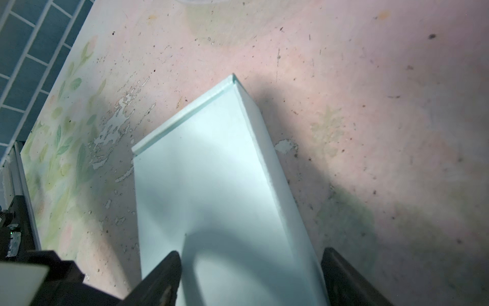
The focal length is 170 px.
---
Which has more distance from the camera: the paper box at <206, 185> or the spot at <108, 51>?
the spot at <108, 51>
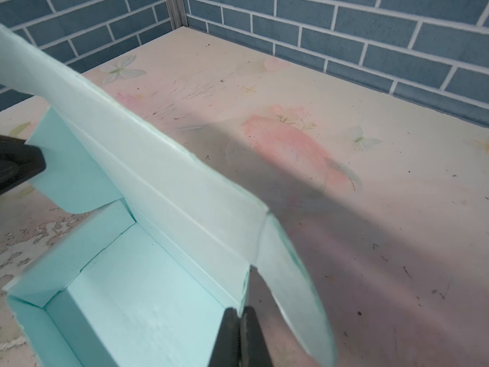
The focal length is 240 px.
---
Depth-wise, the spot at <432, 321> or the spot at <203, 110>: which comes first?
the spot at <432, 321>
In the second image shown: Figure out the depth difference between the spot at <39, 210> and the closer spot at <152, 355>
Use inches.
3.9in
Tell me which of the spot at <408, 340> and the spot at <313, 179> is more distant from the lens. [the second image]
the spot at <313, 179>
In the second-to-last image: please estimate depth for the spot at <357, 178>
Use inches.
4.2in
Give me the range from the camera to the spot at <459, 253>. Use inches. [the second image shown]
9.3in
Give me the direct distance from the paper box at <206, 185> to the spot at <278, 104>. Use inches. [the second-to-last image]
3.3in
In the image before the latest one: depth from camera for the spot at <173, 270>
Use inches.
3.4in
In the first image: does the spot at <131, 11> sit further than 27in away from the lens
no
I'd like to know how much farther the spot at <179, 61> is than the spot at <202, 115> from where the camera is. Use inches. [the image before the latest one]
3.9in
